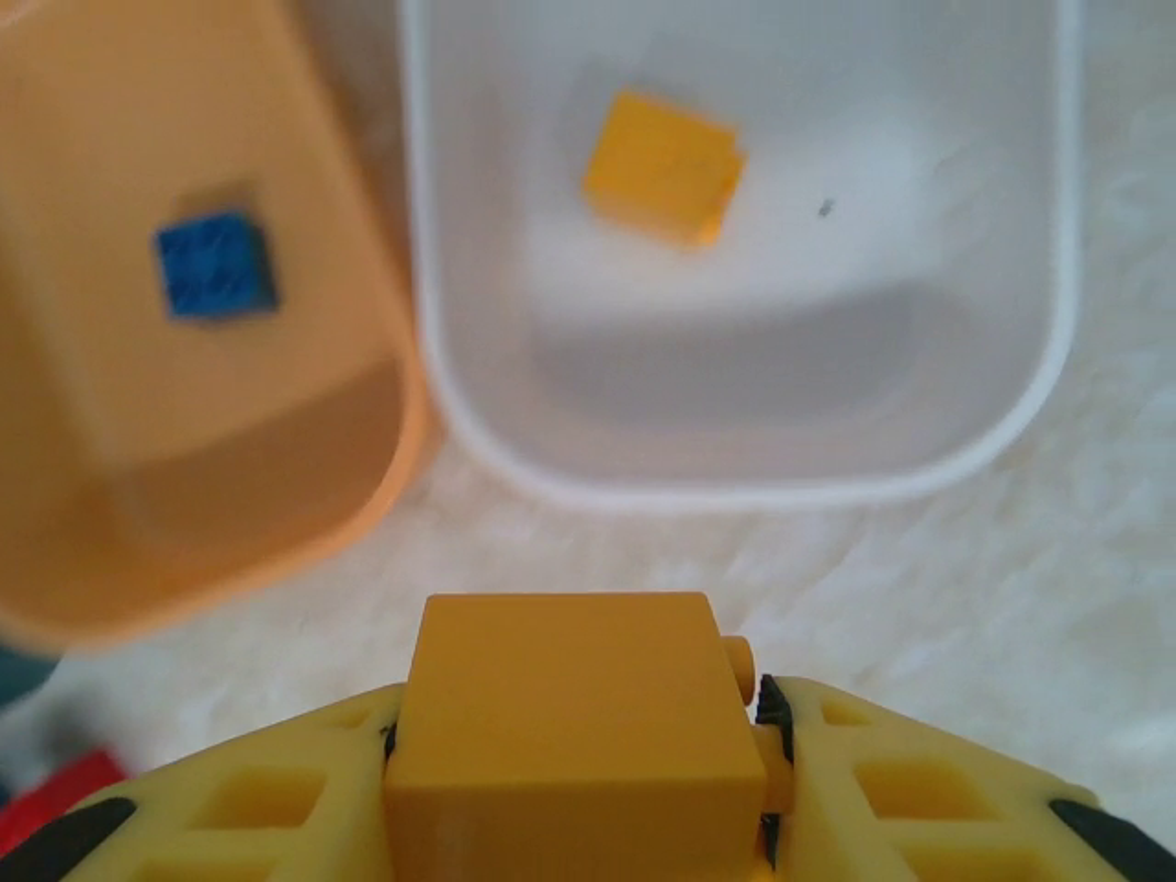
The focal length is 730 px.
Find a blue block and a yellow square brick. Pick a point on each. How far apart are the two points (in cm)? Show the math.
Blue block: at (214, 258), depth: about 24.3 cm
Yellow square brick: at (664, 175), depth: about 21.3 cm
Offset in the image plane: about 15.0 cm
Depth offset = 24.3 - 21.3 = 3.0 cm
Distance = sqrt(offset in the image plane^2 + depth offset^2) = sqrt(15.0^2 + 3.0^2) = 15.3 cm
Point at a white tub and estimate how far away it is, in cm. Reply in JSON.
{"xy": [871, 331], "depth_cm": 23.8}
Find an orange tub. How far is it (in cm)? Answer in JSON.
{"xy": [186, 460], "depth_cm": 26.8}
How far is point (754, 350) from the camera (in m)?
0.244
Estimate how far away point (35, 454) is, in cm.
25.0
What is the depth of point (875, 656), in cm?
24.6
